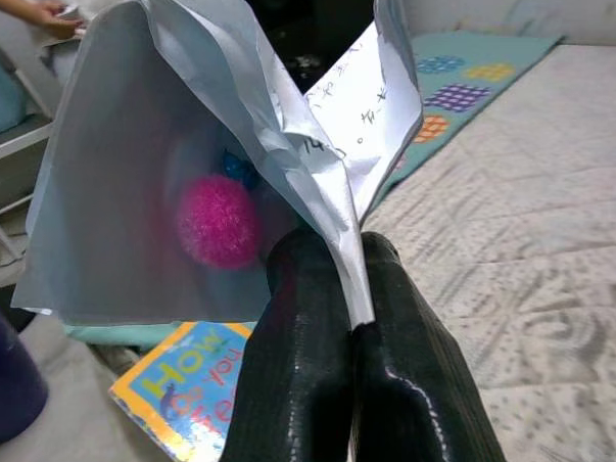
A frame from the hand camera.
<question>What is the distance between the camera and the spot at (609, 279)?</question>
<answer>In this image, the depth of the spot at (609, 279) is roughly 51.9 cm.</answer>
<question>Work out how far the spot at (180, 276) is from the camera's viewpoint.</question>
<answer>The range from the camera to the spot at (180, 276) is 10.2 cm.</answer>
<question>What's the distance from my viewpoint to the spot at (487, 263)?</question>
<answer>The range from the camera to the spot at (487, 263) is 57.3 cm.</answer>
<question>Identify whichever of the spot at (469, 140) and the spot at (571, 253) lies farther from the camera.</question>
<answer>Comparing the spot at (571, 253) and the spot at (469, 140), the more distant object is the spot at (469, 140).</answer>
